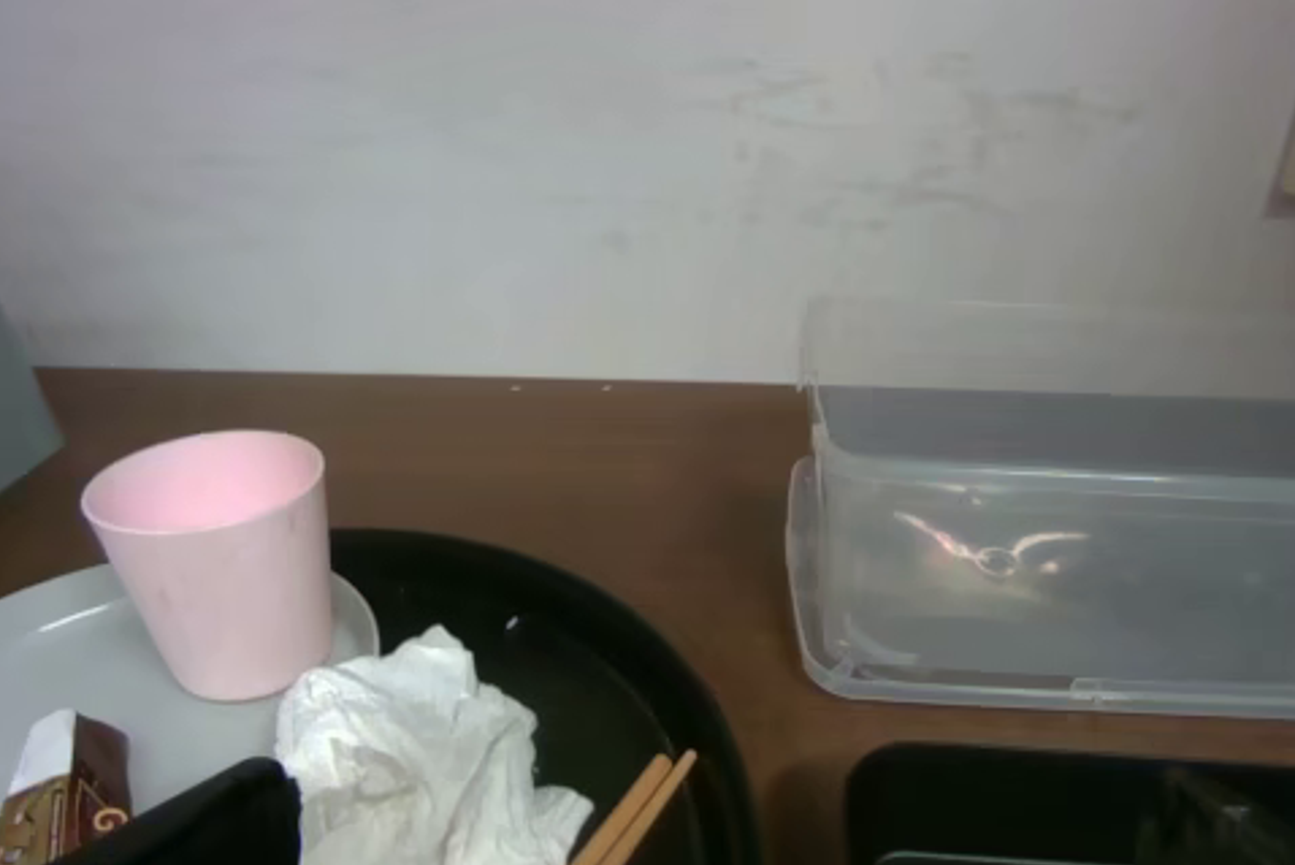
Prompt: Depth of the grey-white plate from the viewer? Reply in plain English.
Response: I'd say 35.3cm.

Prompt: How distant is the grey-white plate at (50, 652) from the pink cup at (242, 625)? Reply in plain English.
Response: Around 11.4cm, point to point.

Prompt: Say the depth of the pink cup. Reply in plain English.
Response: Roughly 30.9cm from the viewpoint.

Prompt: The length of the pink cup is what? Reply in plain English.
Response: 10.0cm, roughly.

